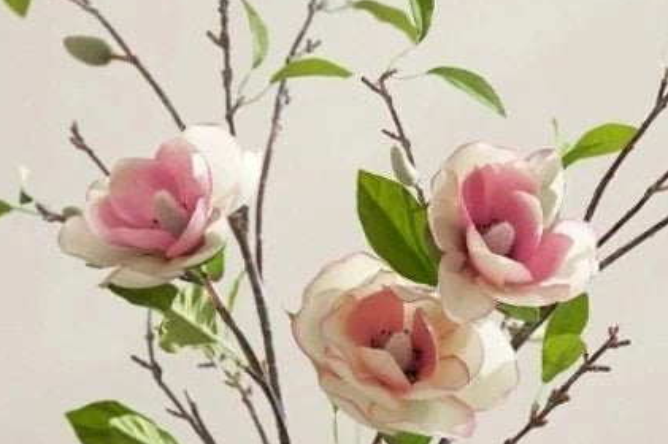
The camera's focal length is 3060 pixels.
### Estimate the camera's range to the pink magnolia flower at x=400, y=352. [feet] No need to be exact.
Estimated at 5 feet.

